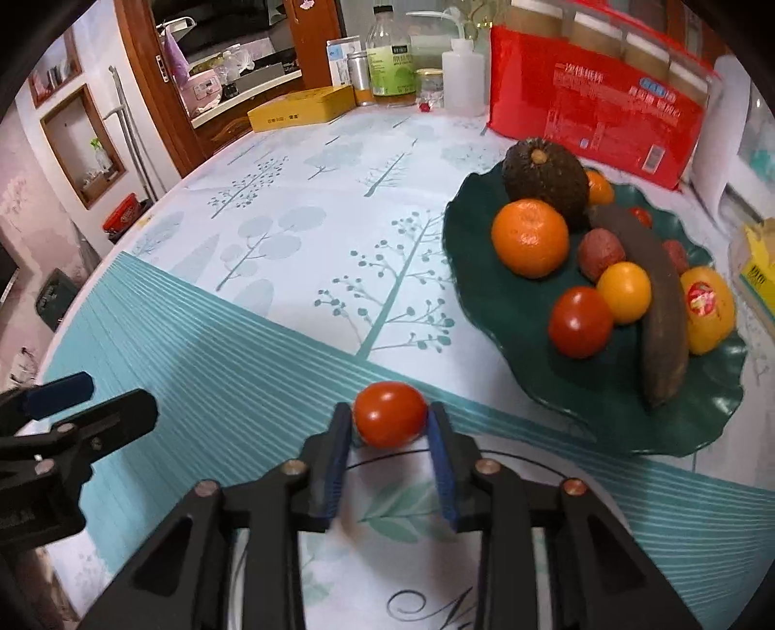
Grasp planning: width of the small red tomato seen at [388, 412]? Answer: 2.9 cm
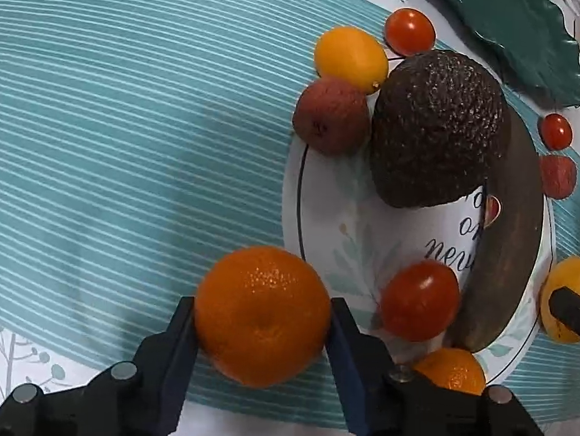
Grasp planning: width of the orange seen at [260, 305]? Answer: 4.3 cm
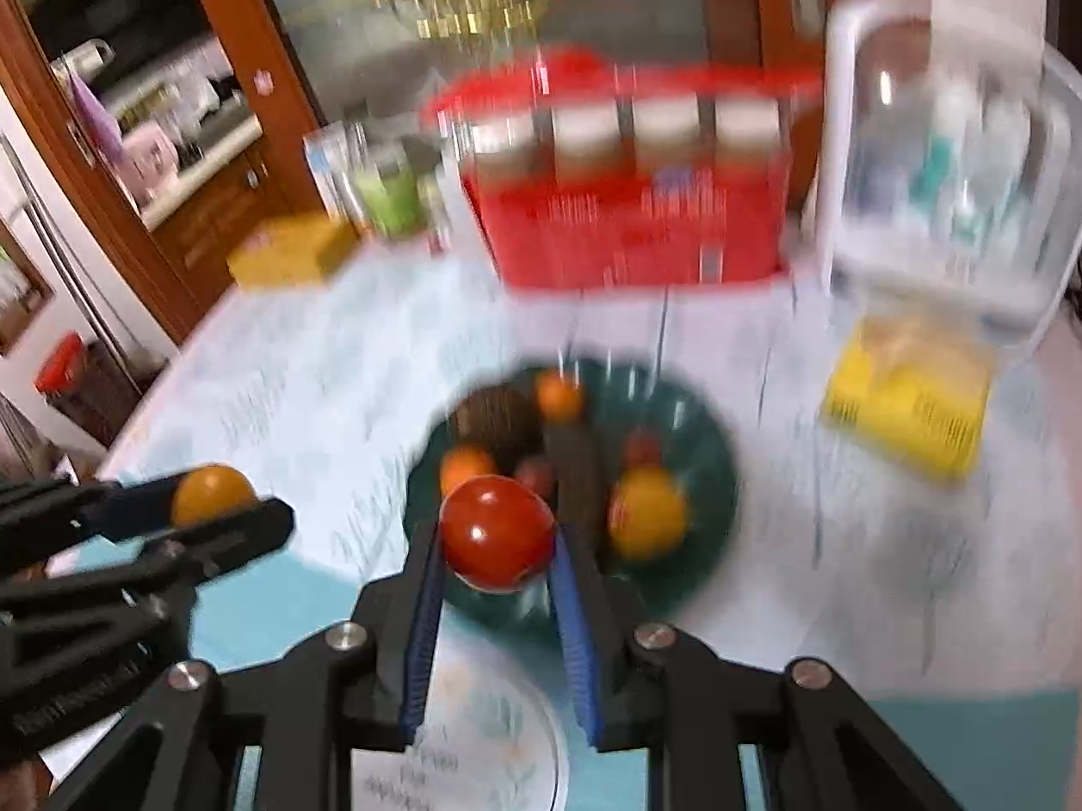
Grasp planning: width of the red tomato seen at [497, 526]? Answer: 2.6 cm
